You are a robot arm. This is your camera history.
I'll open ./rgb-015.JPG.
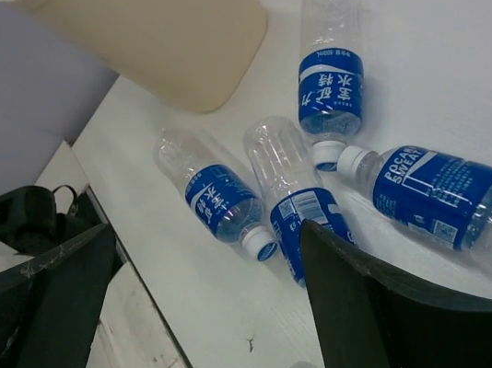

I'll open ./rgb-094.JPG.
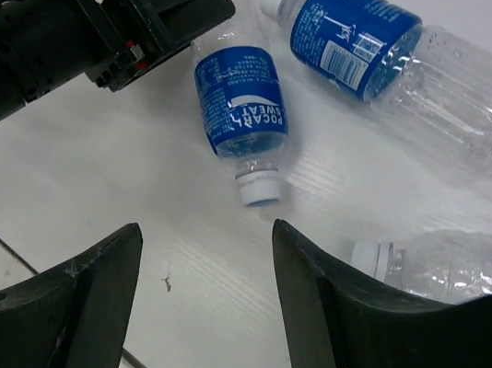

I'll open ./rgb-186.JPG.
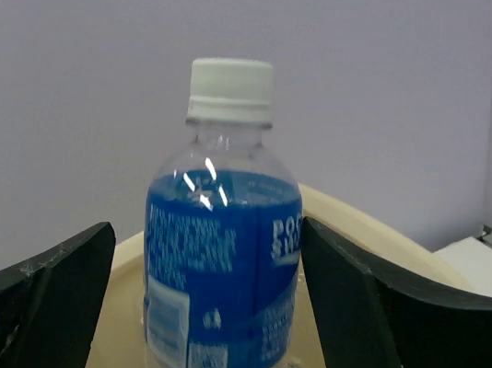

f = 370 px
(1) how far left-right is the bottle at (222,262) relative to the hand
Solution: Seen from the wrist camera, the bottle at (222,262) is offset from the fingertips by 0.6 cm to the right.
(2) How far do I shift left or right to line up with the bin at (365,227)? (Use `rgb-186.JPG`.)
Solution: Measured sideways from the fingers, the position of the bin at (365,227) is 10.1 cm to the right.
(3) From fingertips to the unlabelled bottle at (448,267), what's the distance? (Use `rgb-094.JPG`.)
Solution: Distance from the claw tips to the unlabelled bottle at (448,267) is estimated at 17.0 cm.
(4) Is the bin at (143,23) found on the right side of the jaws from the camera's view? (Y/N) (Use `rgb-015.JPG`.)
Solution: N
